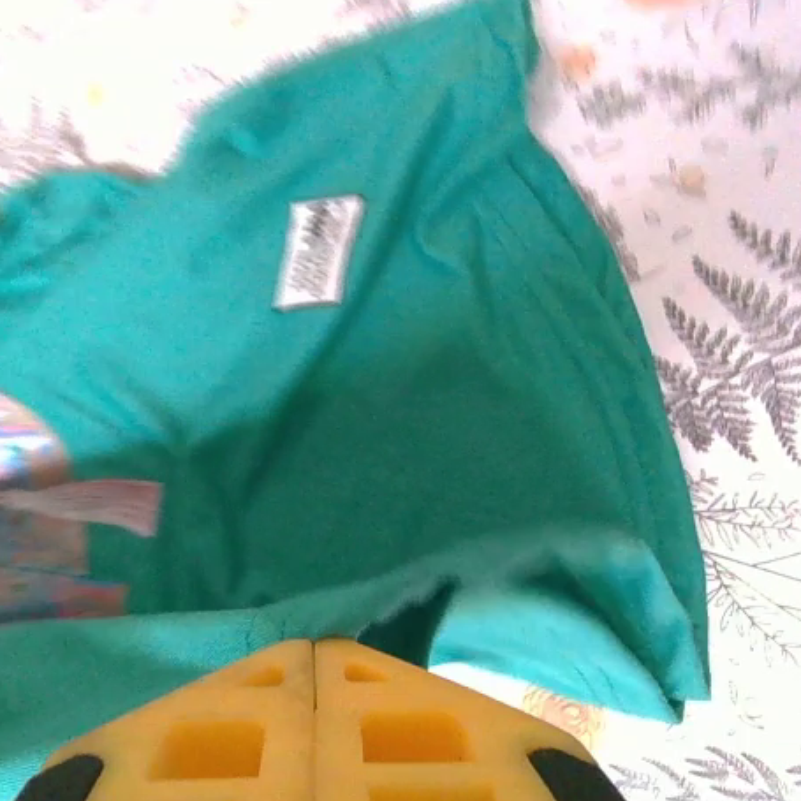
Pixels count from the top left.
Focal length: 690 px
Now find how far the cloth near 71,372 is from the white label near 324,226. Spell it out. Five inches
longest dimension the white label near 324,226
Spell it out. Two inches
